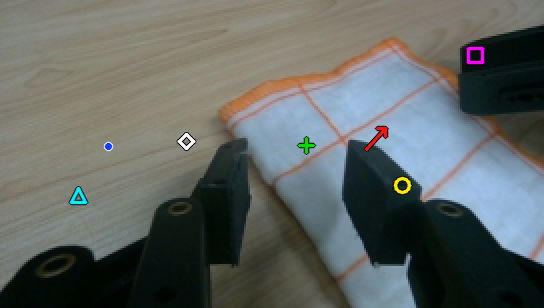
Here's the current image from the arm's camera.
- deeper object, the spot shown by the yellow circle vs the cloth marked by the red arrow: cloth marked by the red arrow
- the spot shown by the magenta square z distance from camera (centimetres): 16.7
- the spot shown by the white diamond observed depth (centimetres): 13.5
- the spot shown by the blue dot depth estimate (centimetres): 12.7
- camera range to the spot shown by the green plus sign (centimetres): 13.3
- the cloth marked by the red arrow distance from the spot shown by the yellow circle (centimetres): 8.1
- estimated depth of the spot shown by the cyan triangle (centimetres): 11.4
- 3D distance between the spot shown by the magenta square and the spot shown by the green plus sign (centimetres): 12.5
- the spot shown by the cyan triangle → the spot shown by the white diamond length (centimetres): 4.9
